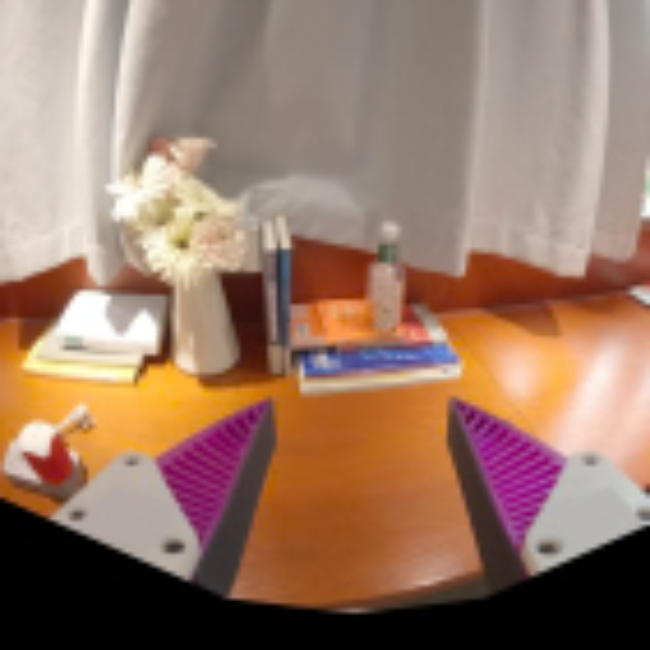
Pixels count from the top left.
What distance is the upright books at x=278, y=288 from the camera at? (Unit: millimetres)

around 630 millimetres

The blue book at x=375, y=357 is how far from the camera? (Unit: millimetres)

around 721 millimetres

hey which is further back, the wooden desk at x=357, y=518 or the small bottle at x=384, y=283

the small bottle

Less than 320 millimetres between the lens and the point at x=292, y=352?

nope

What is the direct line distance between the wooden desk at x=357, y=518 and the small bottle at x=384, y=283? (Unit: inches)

around 15.5 inches

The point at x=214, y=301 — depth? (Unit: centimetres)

around 66.8 centimetres

